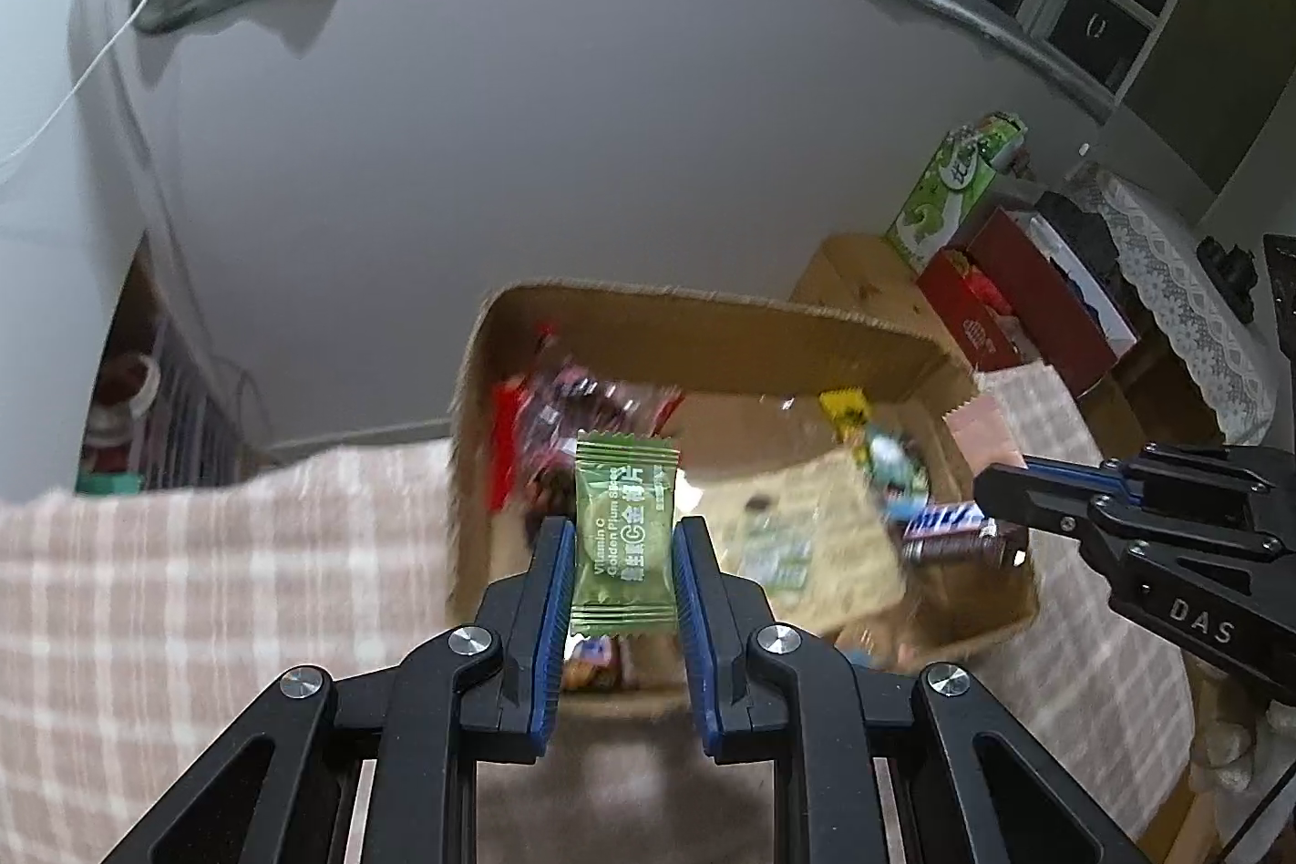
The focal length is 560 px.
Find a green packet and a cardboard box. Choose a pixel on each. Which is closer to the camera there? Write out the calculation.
Green packet: pixel (622, 476), depth ≈ 12.9 cm
Cardboard box: pixel (1052, 315), depth ≈ 66.6 cm
Depths: 12.9 < 66.6
Answer: green packet
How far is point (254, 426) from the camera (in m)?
0.802
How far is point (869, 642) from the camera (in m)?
0.189
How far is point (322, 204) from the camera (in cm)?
54.0
